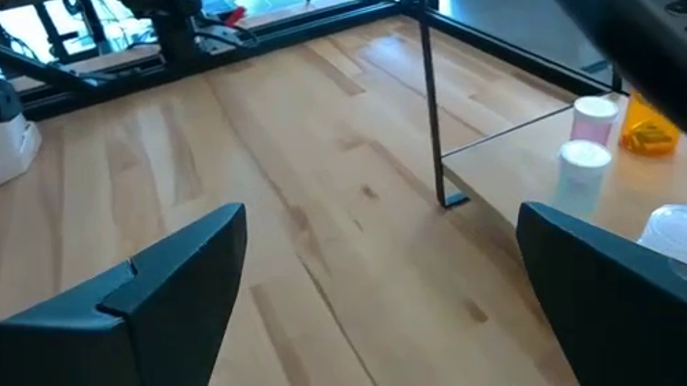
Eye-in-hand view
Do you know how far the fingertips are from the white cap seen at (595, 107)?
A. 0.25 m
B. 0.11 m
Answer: A
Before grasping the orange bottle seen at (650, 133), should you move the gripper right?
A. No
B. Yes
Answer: B
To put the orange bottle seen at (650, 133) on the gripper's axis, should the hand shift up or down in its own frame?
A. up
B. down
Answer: B
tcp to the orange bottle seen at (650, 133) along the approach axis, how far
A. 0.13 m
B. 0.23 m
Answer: B
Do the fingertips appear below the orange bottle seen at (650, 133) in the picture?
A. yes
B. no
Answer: A
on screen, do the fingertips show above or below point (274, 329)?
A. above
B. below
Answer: A
